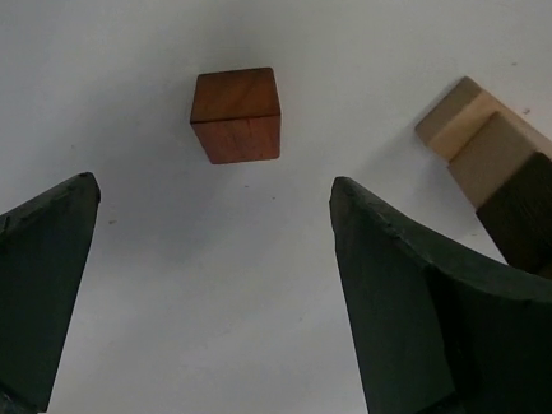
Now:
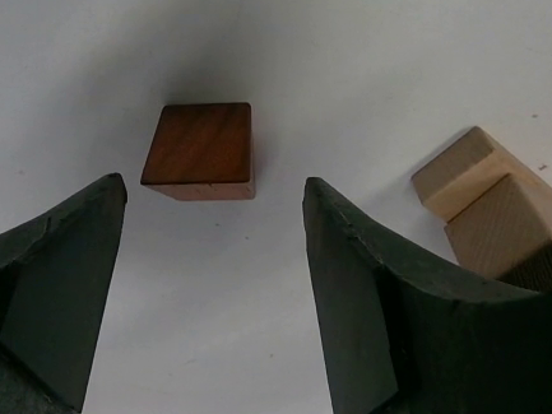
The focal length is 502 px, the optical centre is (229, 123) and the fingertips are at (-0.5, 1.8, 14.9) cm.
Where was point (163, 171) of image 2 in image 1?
[208, 113]
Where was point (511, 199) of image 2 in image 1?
[501, 129]
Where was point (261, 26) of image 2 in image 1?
out of view
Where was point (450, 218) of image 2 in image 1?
[451, 158]
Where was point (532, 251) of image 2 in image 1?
[522, 164]
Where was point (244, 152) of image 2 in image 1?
[273, 98]
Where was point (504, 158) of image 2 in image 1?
[491, 99]
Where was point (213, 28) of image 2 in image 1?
[239, 4]
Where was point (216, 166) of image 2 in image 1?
[251, 107]
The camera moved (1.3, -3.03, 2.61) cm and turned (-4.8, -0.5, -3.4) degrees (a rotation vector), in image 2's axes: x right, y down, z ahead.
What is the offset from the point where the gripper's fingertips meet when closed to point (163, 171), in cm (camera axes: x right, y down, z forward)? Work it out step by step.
Same point in image 1: (208, 113)
Lens distortion: small
Without the rotation = (208, 113) rotated by (4.8, 0.5, 3.4) degrees = (214, 70)
Parallax in y = 70 - 171 = -101 px
Pixels from centre = 70 - 123 = -53 px
Depth = (focal length * move down - pixels from centre * move ahead) / parallax = (502 * (-3.03) - (-53) * 2.61) / (-101) = (-1521.06 - (-138.33)) / (-101) = -1382.73 / (-101) = 13.7 cm
Right of the camera = (x - centre x) * depth / focal length = (163 - 229) * 13.7 / 502 = -1.8 cm
Down from the camera = (y - centre y) * depth / focal length = (171 - 123) * 13.7 / 502 = 1.3 cm
Offset = (right, down, depth) - fingertips = (-1.8, 1.3, 13.7) - (-0.5, 1.8, 14.9) = (-1.3, -0.5, -1.2) cm
If I closed now, would that point be between the fingertips? maybe
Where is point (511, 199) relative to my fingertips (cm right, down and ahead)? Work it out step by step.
Same point in image 1: (501, 129)
Lens distortion: small
Without the rotation = (501, 129) rotated by (4.8, 0.5, 3.4) degrees = (507, 103)
Parallax in y = 103 - 199 = -96 px
Pixels from centre = 103 - 123 = -20 px
Depth = (focal length * move down - pixels from centre * move ahead) / parallax = (502 * (-3.03) - (-20) * 2.61) / (-96) = (-1521.06 - (-52.2)) / (-96) = -1468.86 / (-96) = 15.3 cm
Right of the camera = (x - centre x) * depth / focal length = (511 - 229) * 15.3 / 502 = 8.6 cm
Down from the camera = (y - centre y) * depth / focal length = (199 - 123) * 15.3 / 502 = 2.3 cm
Offset = (right, down, depth) - fingertips = (8.6, 2.3, 15.3) - (-0.5, 1.8, 14.9) = (9.1, 0.5, 0.4) cm
If I closed now, would that point be between the fingertips? no
